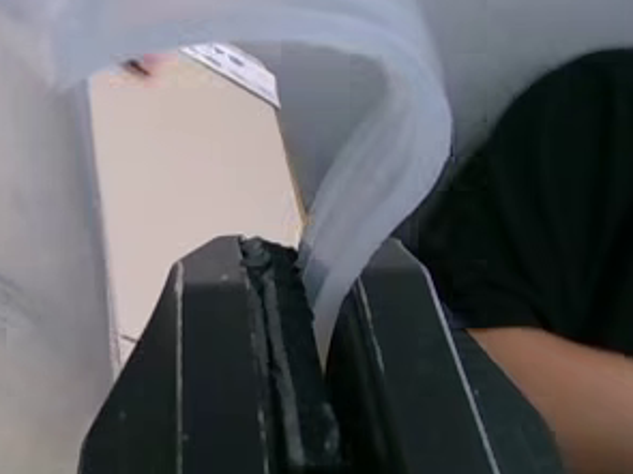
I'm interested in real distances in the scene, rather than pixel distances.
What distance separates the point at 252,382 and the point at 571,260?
2.051 feet

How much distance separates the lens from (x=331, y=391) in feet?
0.219

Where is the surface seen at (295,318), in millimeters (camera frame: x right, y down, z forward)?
(-2, 7, 69)

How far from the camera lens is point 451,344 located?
70 mm

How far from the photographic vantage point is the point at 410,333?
6.8cm

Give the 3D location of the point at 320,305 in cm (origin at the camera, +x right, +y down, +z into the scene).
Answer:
(0.0, 0.6, 7.1)

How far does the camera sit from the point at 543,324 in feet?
2.085

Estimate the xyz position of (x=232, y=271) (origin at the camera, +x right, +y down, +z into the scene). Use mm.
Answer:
(-7, 3, 72)

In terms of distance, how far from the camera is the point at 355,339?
2.64 inches

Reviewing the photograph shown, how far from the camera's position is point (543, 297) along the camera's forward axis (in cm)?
64.5

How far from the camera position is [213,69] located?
1.969 ft

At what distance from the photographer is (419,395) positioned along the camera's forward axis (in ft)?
0.205

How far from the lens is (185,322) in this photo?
6.6 cm
